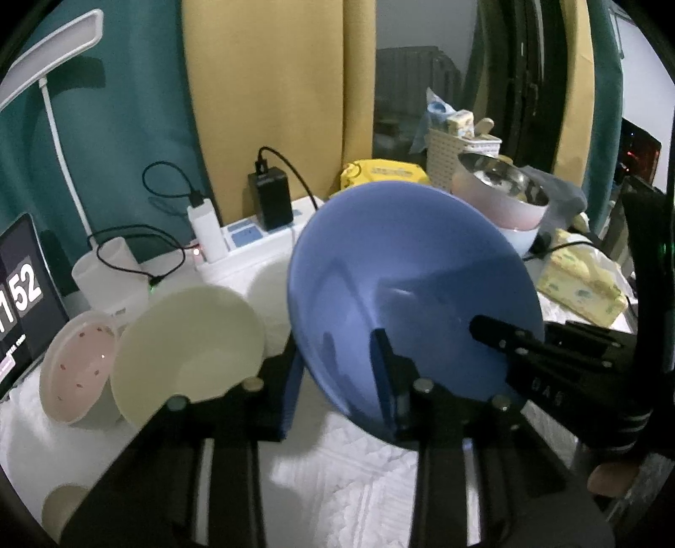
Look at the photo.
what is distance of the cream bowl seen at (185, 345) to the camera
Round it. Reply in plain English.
The depth is 18 centimetres.
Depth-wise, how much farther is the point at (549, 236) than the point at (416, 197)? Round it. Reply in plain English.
Something like 8 centimetres.
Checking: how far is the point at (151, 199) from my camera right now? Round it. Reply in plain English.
Its depth is about 26 centimetres.
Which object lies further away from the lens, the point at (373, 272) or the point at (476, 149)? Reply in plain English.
I'd go with the point at (476, 149).
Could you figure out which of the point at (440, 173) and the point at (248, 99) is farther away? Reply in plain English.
Probably the point at (440, 173).
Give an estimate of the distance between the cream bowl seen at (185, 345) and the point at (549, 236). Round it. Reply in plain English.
~43 centimetres
